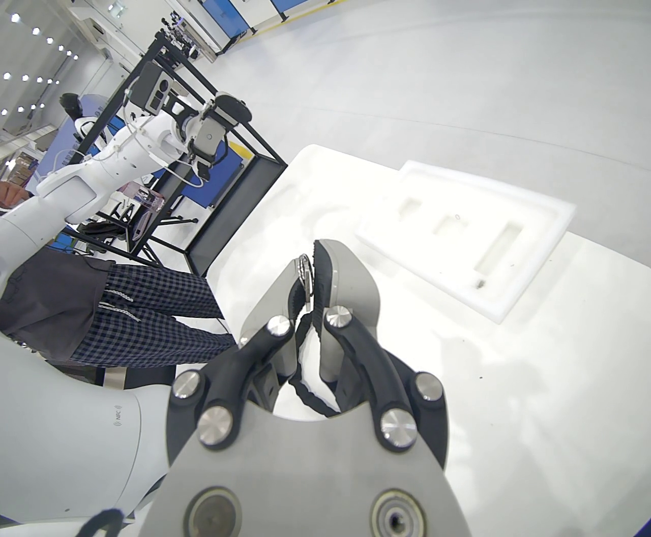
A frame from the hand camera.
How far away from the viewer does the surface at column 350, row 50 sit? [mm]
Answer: 2373 millimetres
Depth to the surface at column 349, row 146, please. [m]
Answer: 1.734 metres
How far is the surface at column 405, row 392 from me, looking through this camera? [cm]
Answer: 6.5 centimetres
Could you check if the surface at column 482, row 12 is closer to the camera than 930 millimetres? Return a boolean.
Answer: False
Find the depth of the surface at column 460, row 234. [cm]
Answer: 40.7 centimetres
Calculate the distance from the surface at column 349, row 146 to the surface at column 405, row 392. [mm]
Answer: 1880 millimetres
